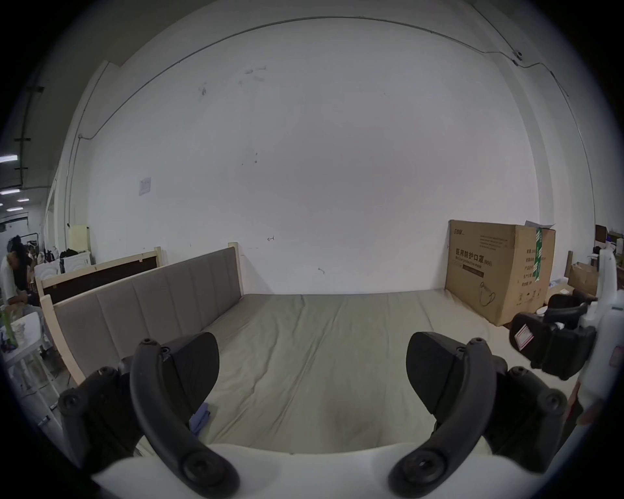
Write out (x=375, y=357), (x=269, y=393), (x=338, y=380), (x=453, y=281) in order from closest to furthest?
1. (x=269, y=393)
2. (x=338, y=380)
3. (x=375, y=357)
4. (x=453, y=281)

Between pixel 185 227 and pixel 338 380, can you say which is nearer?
pixel 338 380

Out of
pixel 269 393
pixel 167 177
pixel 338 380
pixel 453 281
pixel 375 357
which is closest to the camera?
pixel 269 393

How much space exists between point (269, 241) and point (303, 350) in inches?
30.18

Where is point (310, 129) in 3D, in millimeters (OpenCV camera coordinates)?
(-9, -815, 1074)

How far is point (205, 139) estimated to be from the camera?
1.14 meters

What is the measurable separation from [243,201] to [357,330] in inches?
41.67

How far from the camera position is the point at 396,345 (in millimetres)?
624

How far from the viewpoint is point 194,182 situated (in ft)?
3.95

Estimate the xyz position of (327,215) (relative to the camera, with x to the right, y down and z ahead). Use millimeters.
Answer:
(99, -221, 1159)

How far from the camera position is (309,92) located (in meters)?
1.02

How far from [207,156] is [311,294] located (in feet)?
4.29

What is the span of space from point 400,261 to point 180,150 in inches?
77.08

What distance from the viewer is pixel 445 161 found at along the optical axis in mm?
1010

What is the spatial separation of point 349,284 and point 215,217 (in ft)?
3.50

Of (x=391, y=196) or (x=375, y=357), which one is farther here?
(x=391, y=196)

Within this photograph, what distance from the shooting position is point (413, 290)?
1.18 m

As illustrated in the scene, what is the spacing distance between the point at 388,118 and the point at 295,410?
5.256 feet

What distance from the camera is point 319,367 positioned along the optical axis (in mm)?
555

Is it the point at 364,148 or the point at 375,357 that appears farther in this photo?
the point at 364,148

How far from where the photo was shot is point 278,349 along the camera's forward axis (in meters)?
0.66

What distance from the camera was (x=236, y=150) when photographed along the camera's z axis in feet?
3.74

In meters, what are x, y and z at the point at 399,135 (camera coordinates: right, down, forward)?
(0.596, -0.787, 1.021)
